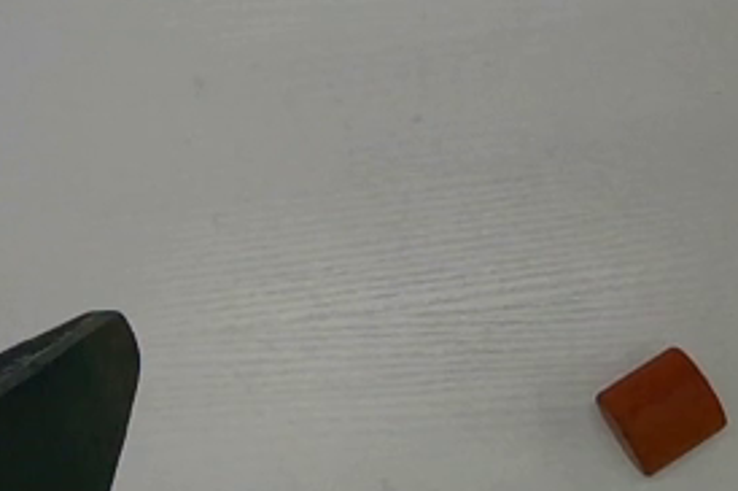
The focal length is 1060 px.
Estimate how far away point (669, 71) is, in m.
0.35
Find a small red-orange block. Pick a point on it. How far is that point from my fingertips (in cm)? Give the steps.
Where the fingertips would meet: at (443, 340), depth ≈ 14.9 cm
Small red-orange block: at (663, 411), depth ≈ 31.3 cm
Ahead = object depth - fingertip depth = 31.3 - 14.9 = 16.4 cm
Right of the fingertips ≈ 5.9 cm
Down from the fingertips ≈ 4.0 cm
Straight-line distance = √(ahead² + right² + down²) = √(16.4² + 5.9² + 4.0²) = 17.9 cm
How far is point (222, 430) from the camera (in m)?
0.33
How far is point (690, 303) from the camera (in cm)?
33.8
